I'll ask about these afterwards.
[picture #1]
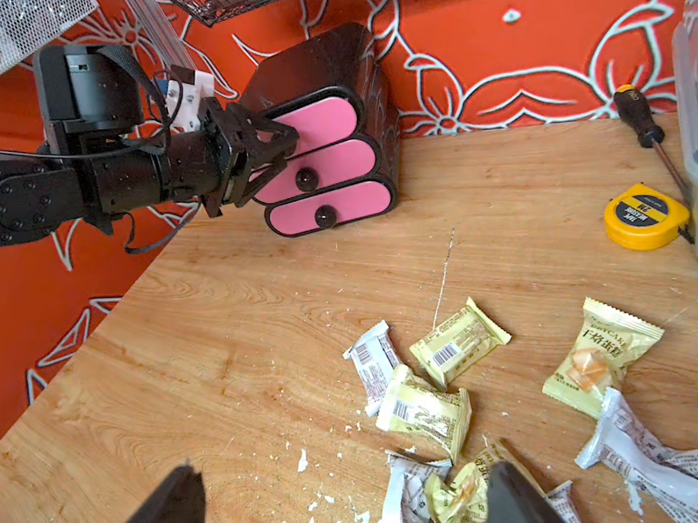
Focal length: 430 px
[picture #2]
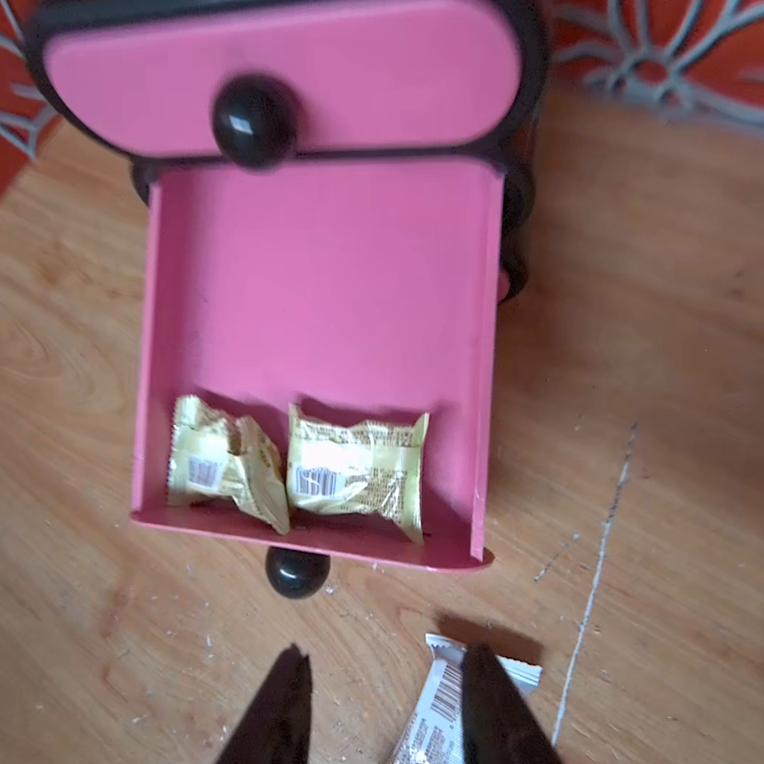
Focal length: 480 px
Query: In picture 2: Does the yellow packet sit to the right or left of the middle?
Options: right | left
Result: left
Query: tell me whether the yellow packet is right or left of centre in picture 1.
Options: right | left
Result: right
